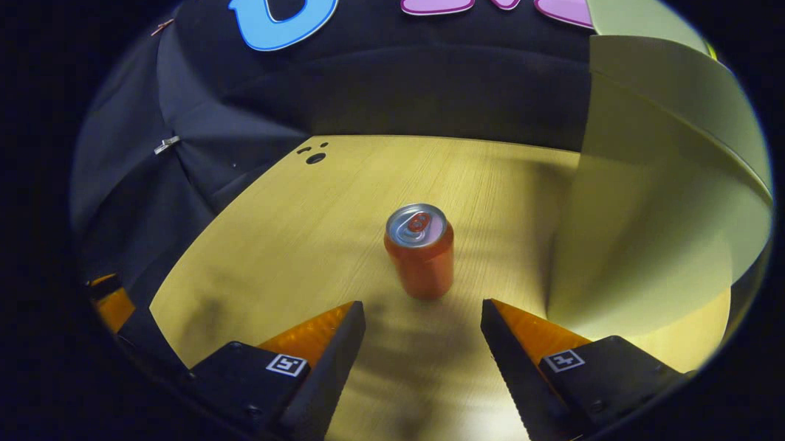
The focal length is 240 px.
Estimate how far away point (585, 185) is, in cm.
17.2
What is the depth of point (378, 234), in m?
0.342
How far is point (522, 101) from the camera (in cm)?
37.3
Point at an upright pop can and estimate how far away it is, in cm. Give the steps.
Location: (419, 250)
Opposite edges: (387, 252), (453, 252)
Apparent size = 453 - 387 = 66 px
Real size ≈ 5.5 cm
Distance from the camera = focal length · real size / apparent size = 240 · 5.5 / 66 = 20.0 cm
